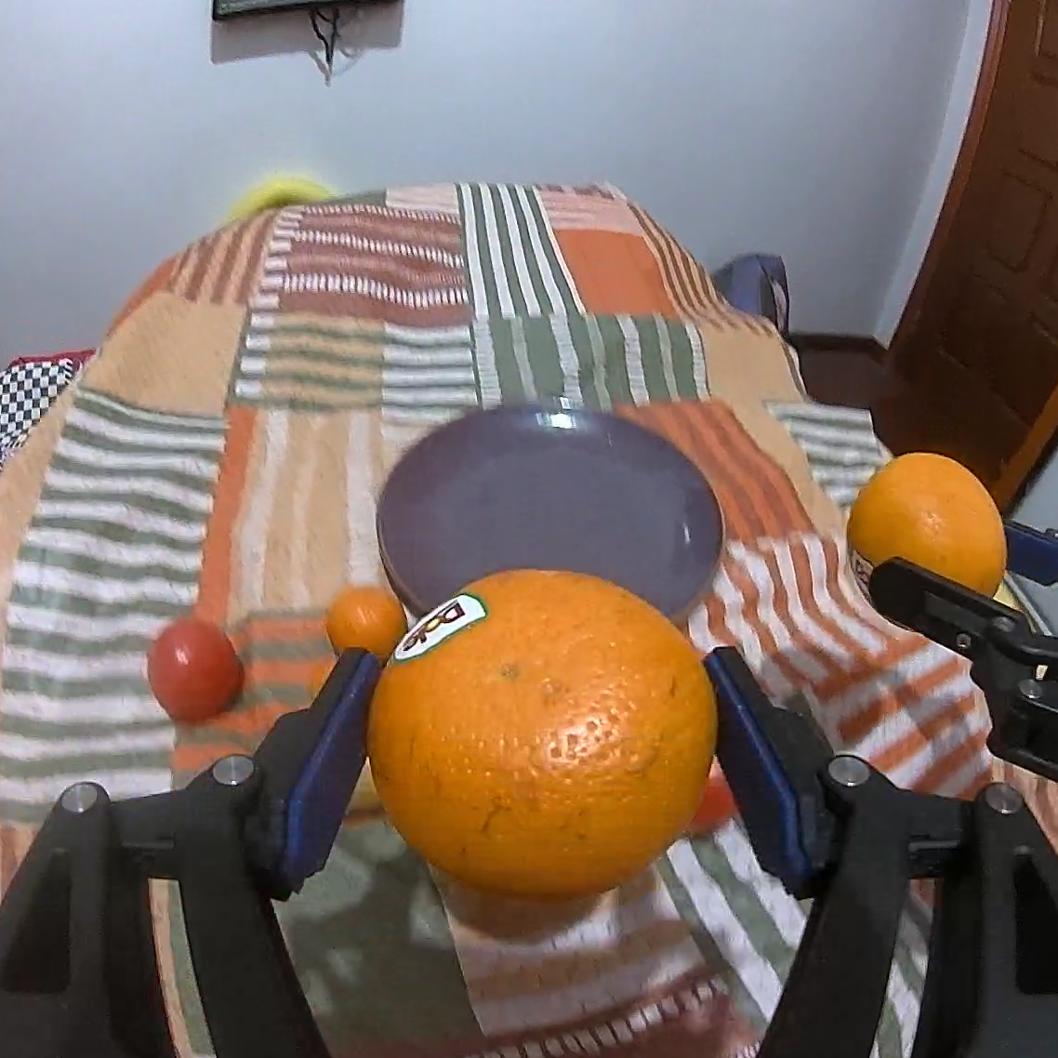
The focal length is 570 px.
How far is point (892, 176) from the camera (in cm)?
146.6
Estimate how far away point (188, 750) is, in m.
0.199
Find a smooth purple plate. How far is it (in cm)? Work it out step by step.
Pixel: (551, 505)
Edge pixels: (377, 510), (721, 515)
Span in the image = √((721 - 377)² + (515 - 510)²) = 344 px
True span ≈ 19.5 cm
Distance from the camera = focal length × true span / span in the image = 570 × 19.5 / 344 = 32.3 cm
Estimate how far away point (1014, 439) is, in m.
1.444
